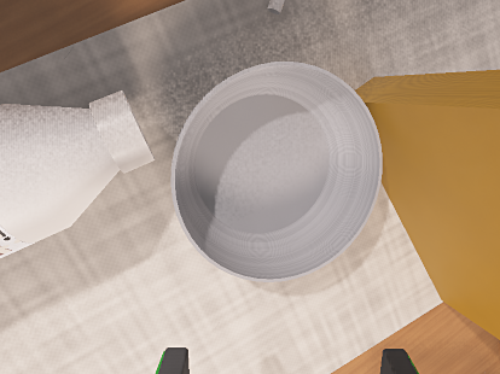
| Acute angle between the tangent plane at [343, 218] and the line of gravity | 20 degrees |
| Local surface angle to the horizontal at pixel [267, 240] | 52 degrees |
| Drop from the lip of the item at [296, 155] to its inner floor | 2.8 cm |
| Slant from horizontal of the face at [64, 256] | 0 degrees |
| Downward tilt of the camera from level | 69 degrees |
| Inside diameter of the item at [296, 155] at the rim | 9.6 cm |
